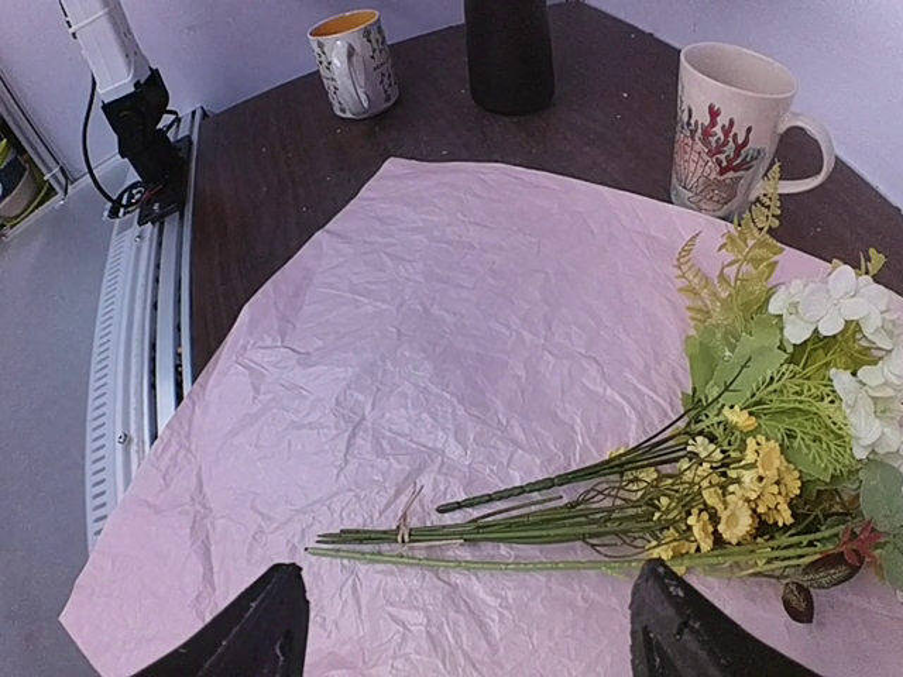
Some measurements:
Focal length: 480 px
How far do I shift left or right to line up with the pink paper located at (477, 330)? [cm] Roughly is fine. Use a full sentence.
=> I need to move sideways to line up with the pink paper, and the move is 1 cm right.
